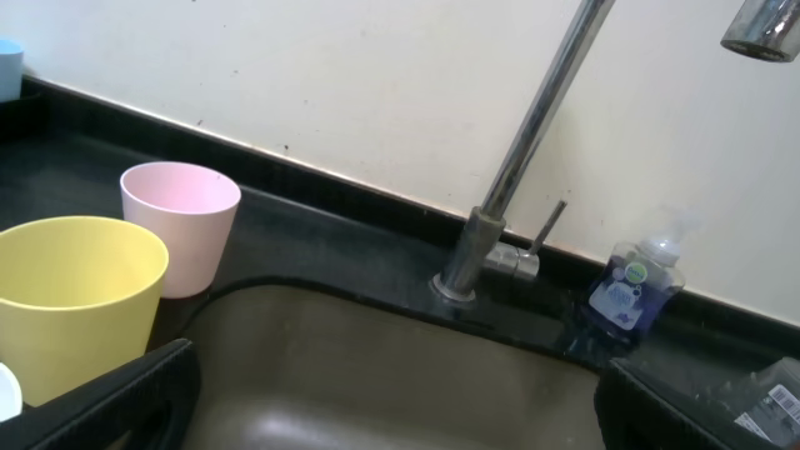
Before grasping the soap bottle near x=635, y=288, should you move the gripper right? yes
what sideways move puts the gripper in line with the pink cup near x=183, y=223? In mm, please. left by 149
Relative to the gripper, how far over to the left or right is the tap near x=525, y=138? In mm, please. right by 107
How far does the TCP still need to travel forward to reach the level of the pink cup near x=183, y=223? In mm, please. 173
what is distance of the soap bottle near x=635, y=288 to the camera
In mm, please. 440
Please estimate how far the tap near x=525, y=138 lies ahead of the gripper tips along its pointing axis. In mm, please. 290
